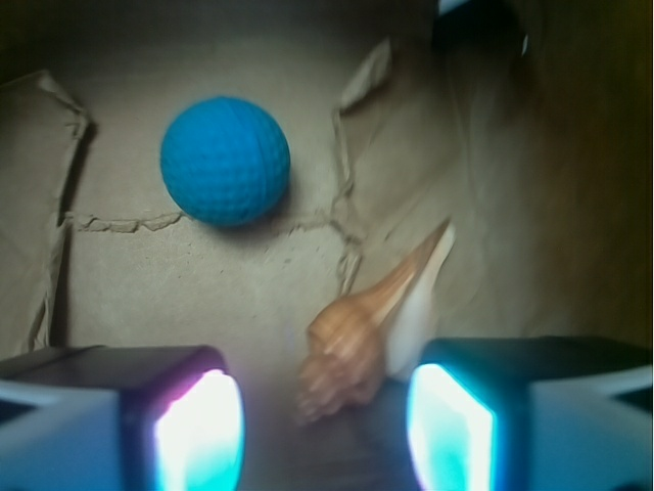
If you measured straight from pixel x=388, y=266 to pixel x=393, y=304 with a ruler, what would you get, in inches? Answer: They're about 0.6 in apart.
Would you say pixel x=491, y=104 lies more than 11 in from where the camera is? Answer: No
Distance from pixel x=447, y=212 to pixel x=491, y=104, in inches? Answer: About 1.7 in.
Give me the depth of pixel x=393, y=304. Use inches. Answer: It's 4.5 in away.
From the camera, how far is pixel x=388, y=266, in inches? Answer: It's about 4.9 in away.
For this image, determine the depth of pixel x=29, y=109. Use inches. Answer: Its depth is about 4.9 in.
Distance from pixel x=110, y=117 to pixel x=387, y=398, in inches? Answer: It's about 6.0 in.
